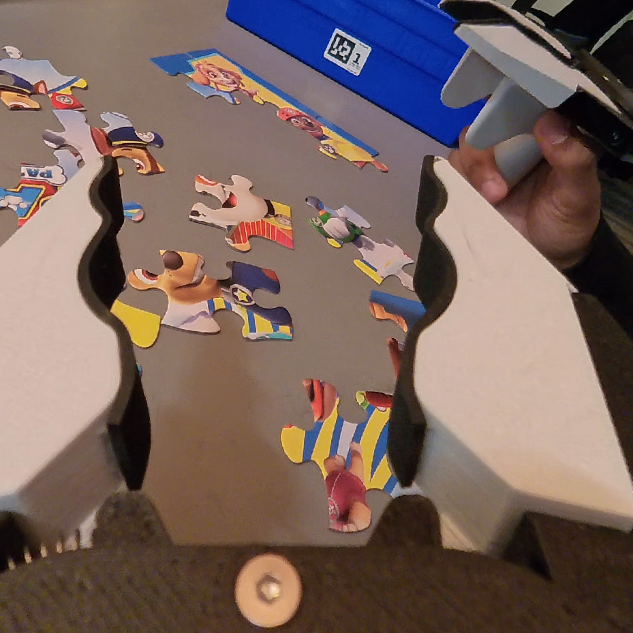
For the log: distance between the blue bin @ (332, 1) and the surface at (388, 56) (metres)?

I'd say 0.073 m.

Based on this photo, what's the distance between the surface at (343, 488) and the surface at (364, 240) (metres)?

Straight line: 0.162 m.

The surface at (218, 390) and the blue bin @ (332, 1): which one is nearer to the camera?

Pretty sure it's the surface at (218, 390).

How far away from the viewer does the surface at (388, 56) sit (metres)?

I'd estimate 0.477 m.

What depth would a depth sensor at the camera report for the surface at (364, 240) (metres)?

Approximately 0.330 m.

